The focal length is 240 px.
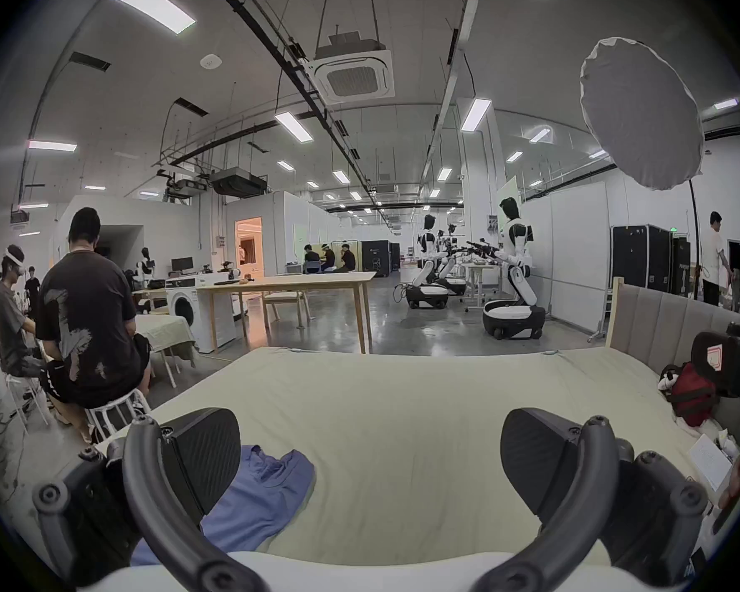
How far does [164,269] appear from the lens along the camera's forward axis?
5139 mm

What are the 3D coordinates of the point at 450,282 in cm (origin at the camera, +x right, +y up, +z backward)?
(164.5, 27.4, -467.9)

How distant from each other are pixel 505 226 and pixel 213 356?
345.4 cm

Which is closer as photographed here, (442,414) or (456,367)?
(442,414)

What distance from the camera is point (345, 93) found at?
2496 mm

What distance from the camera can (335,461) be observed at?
480 mm

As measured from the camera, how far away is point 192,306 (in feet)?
6.835

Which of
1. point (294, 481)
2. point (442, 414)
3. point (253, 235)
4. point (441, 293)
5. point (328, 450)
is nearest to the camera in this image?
point (294, 481)

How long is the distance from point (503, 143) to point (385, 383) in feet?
26.926

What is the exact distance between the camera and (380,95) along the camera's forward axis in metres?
2.581

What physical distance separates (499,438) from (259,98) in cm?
638.4

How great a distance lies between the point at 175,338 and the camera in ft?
4.601

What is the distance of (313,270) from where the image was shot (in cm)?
648.4

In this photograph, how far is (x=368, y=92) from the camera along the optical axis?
98.62 inches

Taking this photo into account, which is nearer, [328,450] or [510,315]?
[328,450]

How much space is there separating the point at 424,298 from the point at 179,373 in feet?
11.281

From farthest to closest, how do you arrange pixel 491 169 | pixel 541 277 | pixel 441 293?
pixel 491 169 > pixel 441 293 > pixel 541 277

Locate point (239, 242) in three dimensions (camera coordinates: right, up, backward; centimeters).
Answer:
(-436.6, 180.9, -708.4)

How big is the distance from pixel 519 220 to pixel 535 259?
1.332 meters

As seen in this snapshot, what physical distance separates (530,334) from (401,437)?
2330mm

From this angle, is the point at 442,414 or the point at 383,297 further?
the point at 383,297

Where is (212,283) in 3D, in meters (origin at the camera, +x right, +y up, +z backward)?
(-1.661, 0.128, -2.158)

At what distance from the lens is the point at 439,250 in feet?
12.458
